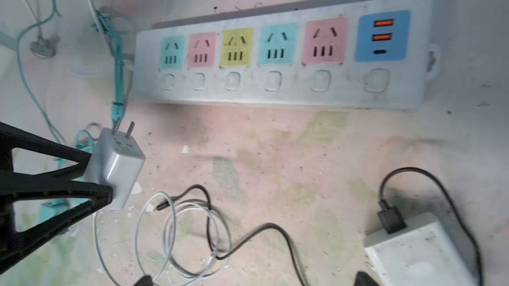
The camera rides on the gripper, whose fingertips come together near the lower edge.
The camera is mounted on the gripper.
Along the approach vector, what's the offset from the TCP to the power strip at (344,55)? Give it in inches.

About 5.5 in.

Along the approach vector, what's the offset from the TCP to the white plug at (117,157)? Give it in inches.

About 3.9 in.

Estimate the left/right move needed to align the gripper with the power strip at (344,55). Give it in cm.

7.5 cm to the right.

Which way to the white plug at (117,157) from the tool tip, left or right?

Left.

